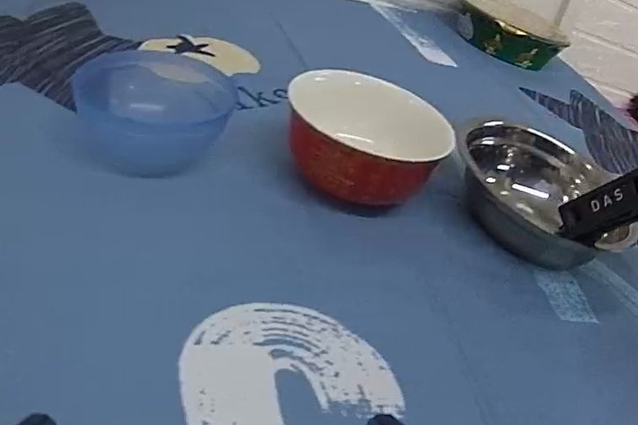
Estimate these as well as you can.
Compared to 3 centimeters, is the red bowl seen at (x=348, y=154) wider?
yep
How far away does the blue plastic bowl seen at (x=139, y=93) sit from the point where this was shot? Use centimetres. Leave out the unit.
39.1
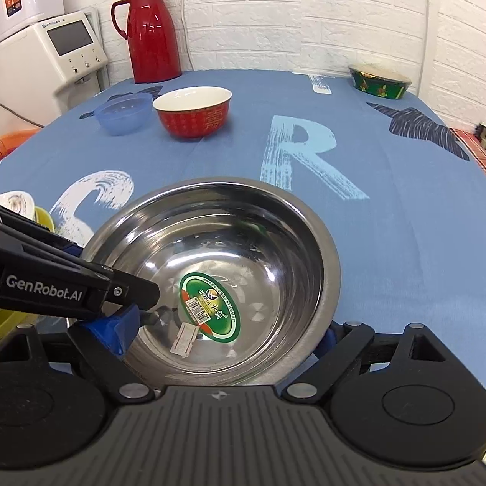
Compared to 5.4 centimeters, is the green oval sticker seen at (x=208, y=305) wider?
nope
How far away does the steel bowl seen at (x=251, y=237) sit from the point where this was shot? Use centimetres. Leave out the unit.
17.0
